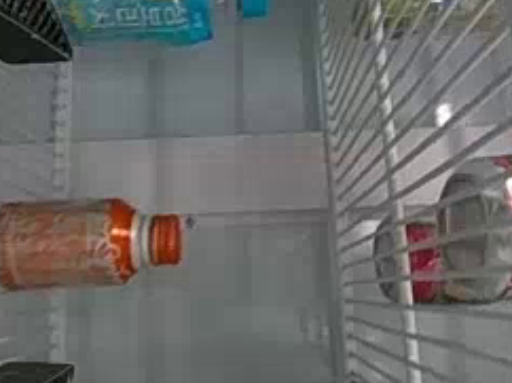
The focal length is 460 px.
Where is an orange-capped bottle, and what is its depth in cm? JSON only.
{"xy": [62, 244], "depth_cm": 30.6}
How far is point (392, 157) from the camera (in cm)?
30.5
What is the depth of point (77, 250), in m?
0.307
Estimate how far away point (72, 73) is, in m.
0.517
